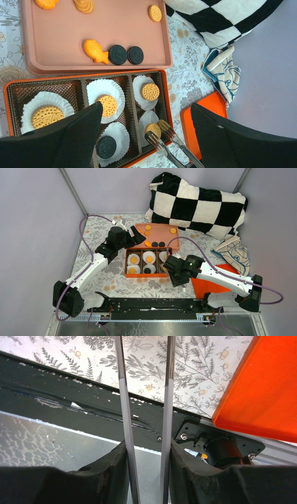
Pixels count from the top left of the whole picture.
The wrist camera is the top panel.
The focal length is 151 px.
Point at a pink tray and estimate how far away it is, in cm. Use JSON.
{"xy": [69, 28], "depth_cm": 29.5}
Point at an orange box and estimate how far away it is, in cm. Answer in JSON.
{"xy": [168, 105], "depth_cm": 40.9}
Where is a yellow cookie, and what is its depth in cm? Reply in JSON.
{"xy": [152, 127], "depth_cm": 37.4}
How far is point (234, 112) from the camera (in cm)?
75.3
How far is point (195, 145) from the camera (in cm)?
56.4
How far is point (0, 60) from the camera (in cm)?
23.9
